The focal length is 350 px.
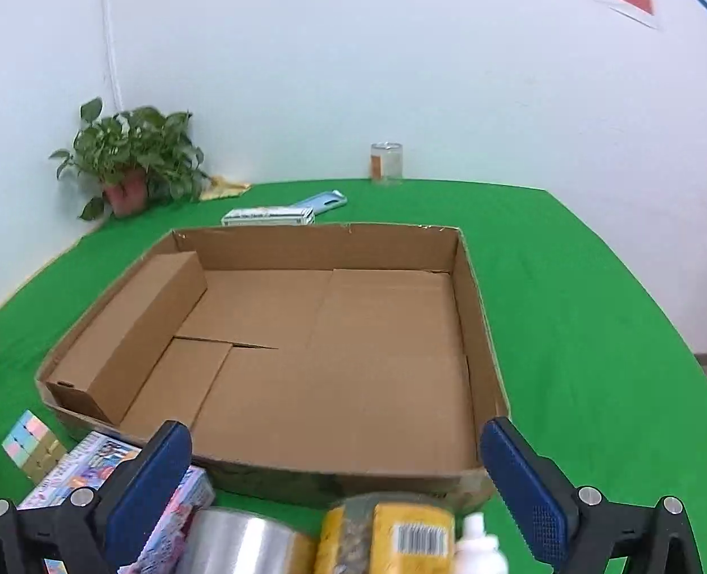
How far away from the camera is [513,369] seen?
0.36 metres

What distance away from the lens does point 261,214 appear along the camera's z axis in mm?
688

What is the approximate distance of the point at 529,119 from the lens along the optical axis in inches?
32.64

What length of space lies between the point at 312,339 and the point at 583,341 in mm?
361

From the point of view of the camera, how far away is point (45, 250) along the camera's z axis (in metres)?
0.71

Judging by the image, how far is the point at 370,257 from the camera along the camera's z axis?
505 mm

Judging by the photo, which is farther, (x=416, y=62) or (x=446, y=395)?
(x=416, y=62)

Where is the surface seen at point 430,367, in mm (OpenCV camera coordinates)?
(84, 86, 365)

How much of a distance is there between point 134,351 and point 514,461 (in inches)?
15.48

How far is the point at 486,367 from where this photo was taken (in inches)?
11.68

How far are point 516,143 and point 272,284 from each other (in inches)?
32.03

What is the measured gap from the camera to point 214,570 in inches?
5.16

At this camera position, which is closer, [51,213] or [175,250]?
[175,250]

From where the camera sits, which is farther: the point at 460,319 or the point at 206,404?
the point at 460,319

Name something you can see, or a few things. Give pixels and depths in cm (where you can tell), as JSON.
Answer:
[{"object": "green table", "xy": [589, 323], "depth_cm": 42.6}, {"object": "yellow-labelled jar", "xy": [385, 561]}, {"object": "potted plant", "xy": [135, 158], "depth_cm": 78.0}, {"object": "cardboard tray", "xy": [481, 323], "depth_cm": 33.7}, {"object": "white bottle", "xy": [481, 572]}]

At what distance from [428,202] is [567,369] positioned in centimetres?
56.4

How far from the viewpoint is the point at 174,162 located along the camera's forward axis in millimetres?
914

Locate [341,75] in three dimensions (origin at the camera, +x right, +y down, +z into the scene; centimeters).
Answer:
(-2.5, -58.2, 83.1)
